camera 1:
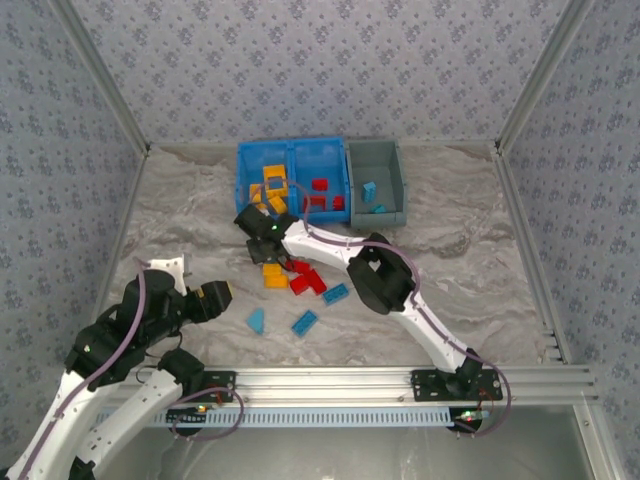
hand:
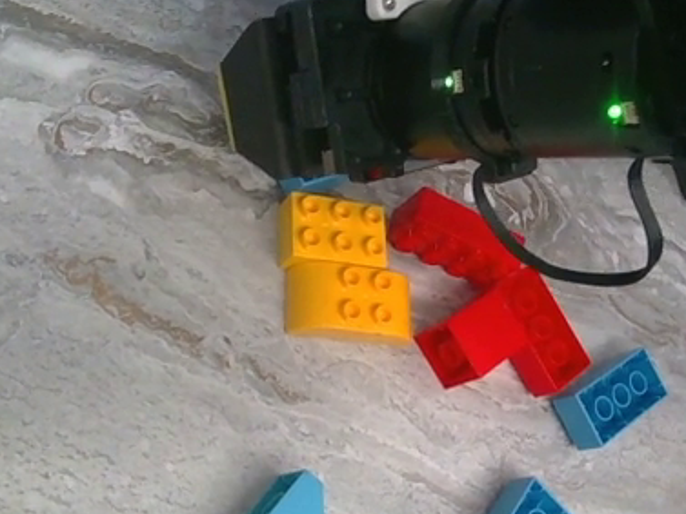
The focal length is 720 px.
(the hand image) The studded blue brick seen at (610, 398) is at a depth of 38 cm.
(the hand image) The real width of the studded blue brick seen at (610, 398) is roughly 4 cm.
